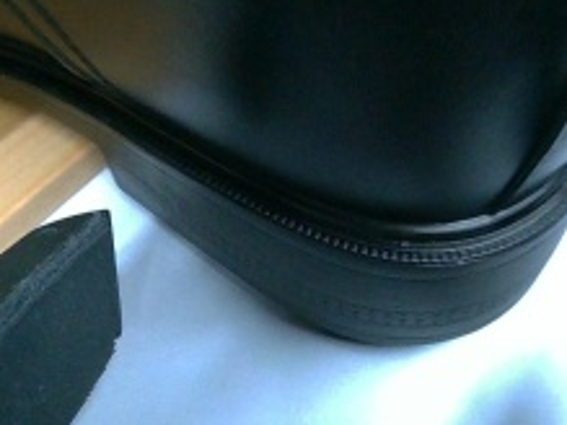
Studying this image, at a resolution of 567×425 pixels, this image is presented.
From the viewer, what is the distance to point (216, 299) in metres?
0.129

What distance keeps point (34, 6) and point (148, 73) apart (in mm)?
27

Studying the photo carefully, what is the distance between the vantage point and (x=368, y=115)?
8.0 cm

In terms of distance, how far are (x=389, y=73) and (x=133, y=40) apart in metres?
0.047

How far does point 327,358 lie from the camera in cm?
12.1

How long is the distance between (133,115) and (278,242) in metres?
0.037

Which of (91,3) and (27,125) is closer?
(91,3)

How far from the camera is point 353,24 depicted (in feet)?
0.229

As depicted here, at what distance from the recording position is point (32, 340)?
0.072 metres

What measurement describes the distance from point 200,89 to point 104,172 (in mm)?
62

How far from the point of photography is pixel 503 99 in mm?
75

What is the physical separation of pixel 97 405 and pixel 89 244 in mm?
51

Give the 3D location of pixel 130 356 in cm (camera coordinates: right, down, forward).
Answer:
(-3.3, 3.1, 12.4)

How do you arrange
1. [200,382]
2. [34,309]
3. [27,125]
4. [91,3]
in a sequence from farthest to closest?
[27,125], [200,382], [91,3], [34,309]

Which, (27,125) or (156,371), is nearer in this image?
(156,371)

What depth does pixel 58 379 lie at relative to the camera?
7.8 centimetres

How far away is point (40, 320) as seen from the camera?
7.3 cm

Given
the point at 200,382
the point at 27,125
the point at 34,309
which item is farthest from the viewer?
the point at 27,125

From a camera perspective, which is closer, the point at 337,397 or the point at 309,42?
the point at 309,42

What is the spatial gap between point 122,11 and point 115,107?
19 mm

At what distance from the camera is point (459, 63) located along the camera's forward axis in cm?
7.0

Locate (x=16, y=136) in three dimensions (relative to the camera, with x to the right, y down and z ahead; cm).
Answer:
(-6.7, -1.9, 14.6)

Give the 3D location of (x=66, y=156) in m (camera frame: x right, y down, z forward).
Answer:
(-0.053, -0.014, 0.142)
